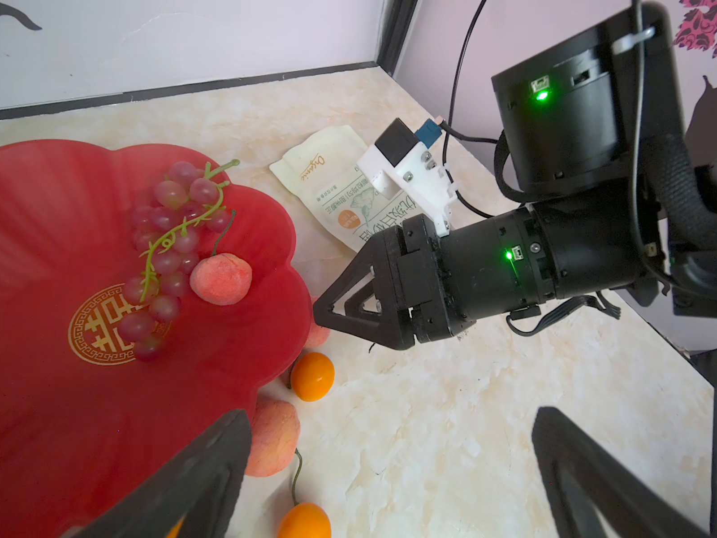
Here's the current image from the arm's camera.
- What's the camera's distance to the point at column 136, row 388? In cm, please. Tell me briefly.
- Estimated at 22.3 cm.
- Which is the more distant of the point at column 309, row 209 and the point at column 329, row 395? Tell me briefly.
- the point at column 309, row 209
- Give me the range from the camera to the point at column 419, row 513. In cm, please. Answer in a sentence.
- Its depth is about 22.7 cm.
- Which is closer to where the photo was taken from, the point at column 202, row 38 or the point at column 78, row 46? Tell me briefly.
- The point at column 78, row 46, it seems.
